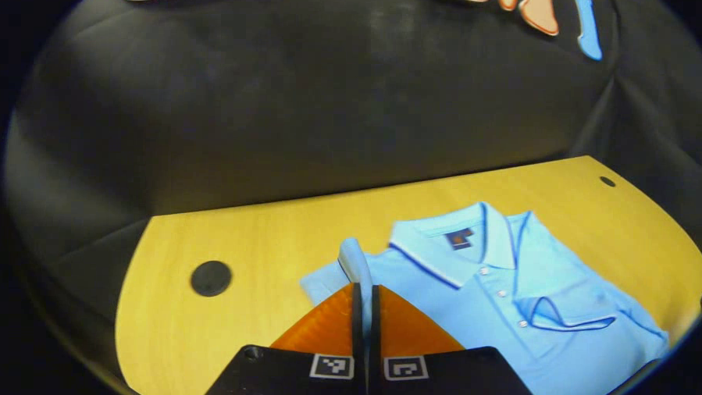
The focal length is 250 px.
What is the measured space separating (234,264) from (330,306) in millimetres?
148

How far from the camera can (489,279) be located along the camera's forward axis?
210 millimetres

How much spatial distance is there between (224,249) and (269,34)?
0.253 metres

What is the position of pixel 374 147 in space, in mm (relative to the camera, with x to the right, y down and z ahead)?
(29, -70, 303)

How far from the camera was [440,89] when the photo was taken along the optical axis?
0.270 meters

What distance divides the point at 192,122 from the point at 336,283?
0.788 ft

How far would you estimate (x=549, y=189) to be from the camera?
33.8 centimetres

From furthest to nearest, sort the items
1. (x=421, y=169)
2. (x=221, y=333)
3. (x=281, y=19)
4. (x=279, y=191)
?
(x=421, y=169) → (x=279, y=191) → (x=281, y=19) → (x=221, y=333)

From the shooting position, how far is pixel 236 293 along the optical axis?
0.632 ft

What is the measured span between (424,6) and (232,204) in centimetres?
36.2

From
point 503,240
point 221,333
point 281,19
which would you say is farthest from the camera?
point 503,240

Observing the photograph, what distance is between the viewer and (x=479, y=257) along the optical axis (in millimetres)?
234

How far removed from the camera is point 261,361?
6.0 centimetres

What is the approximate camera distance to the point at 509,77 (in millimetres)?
274

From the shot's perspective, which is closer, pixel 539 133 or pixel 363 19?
pixel 363 19

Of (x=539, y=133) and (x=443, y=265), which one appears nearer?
(x=443, y=265)

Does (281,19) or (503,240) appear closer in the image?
(281,19)

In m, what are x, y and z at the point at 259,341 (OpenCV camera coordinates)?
(-0.074, 0.128, 0.156)

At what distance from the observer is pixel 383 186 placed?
341 mm

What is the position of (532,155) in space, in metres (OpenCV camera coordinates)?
(0.353, -0.091, 0.387)

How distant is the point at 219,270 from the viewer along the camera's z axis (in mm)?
211

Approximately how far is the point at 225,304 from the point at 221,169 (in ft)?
0.566

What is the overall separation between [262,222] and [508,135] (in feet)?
1.307
